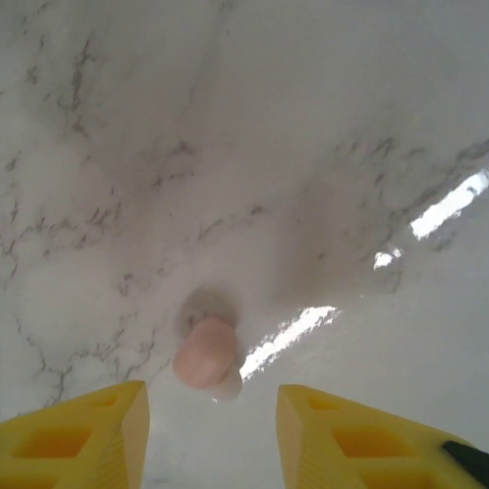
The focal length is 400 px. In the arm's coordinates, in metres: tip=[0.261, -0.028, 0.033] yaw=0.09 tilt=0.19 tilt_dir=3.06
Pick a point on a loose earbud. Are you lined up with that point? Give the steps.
Loose earbud: at (207, 351)
Where the gripper would land: (223, 356)
Offset right in the picture: about -0.004 m
Offset up in the picture: about 0.001 m
Picture right, in the arm's axes = (cos(yaw), sin(yaw)) = (cos(0.09), sin(0.09)) = (0.996, 0.090)
Picture up, in the arm's axes = (-sin(yaw), cos(yaw)) = (-0.090, 0.996)
Move = offset right * picture right + offset up * picture up = -0.004 * (0.996, 0.090) + 0.001 * (-0.090, 0.996) = (-0.004, 0.001) m
Goal = tip + move = (0.261, -0.028) + (-0.004, 0.001) = (0.257, -0.027) m
Length of the move = sqrt((-0.004)^2 + 0.001^2) = 0.004 m
Lined up (within 0.02 m)? 0.004 < 0.02, so yes
